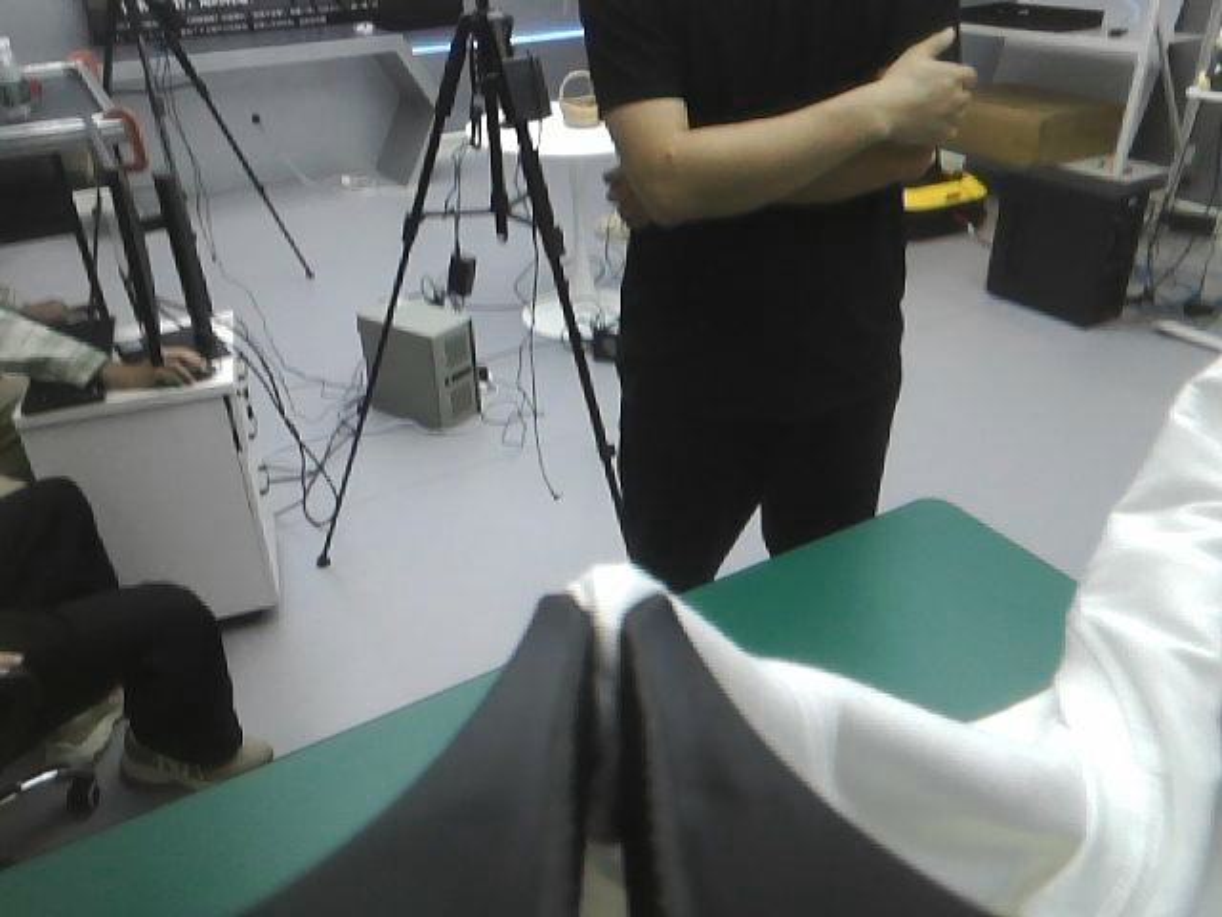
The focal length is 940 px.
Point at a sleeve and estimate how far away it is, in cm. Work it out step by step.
Pixel: (634, 46)
Edge pixels: (588, 58), (678, 43)
Size in pixels = √((678 - 588)² + (58 - 43)²) = 91 px
True size ≈ 9.8 cm
Distance = focal length × true size / size in pixels = 940 × 9.8 / 91 = 101.2 cm
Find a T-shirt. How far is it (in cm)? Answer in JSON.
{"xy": [760, 314], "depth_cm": 114.3}
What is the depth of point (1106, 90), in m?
4.905
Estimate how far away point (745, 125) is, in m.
0.983
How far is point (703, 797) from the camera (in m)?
0.073
